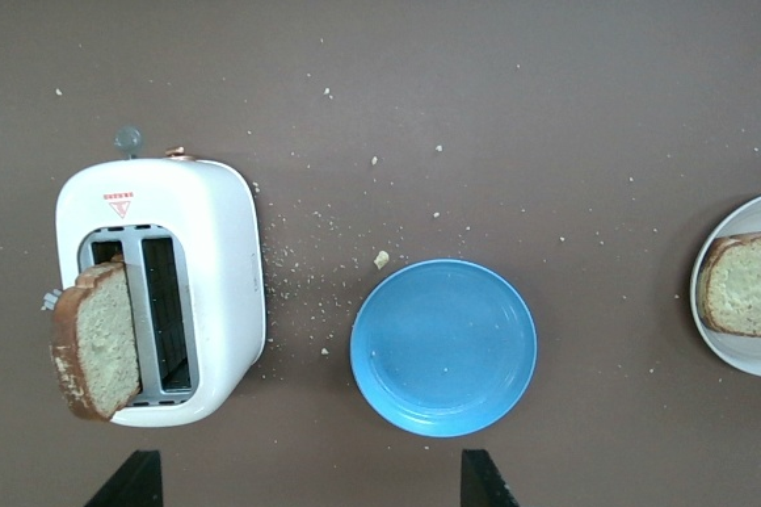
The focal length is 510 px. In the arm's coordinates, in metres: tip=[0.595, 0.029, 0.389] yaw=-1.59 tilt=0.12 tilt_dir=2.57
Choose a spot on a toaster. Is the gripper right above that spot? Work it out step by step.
Toaster: pixel (162, 285)
Spot straight below the gripper: (358, 256)
Offset right in the image ≈ -0.164 m
Offset up in the image ≈ 0.000 m
Image right, in the arm's axes = (cos(yaw), sin(yaw)) = (cos(-1.59), sin(-1.59)) = (-0.019, -1.000)
Image up, in the arm's axes = (-sin(yaw), cos(yaw)) = (1.000, -0.019)
Move = offset right · image right + offset up · image up = -0.164 · (-0.019, -1.000) + 0.000 · (1.000, -0.019) = (0.003, 0.164) m
Target = tip + move = (0.595, 0.029) + (0.003, 0.164) = (0.598, 0.193) m
Distance to move = √(0.003² + 0.164²) = 0.164 m
Lined up (within 0.02 m)? 0.164 ≥ 0.02, so no
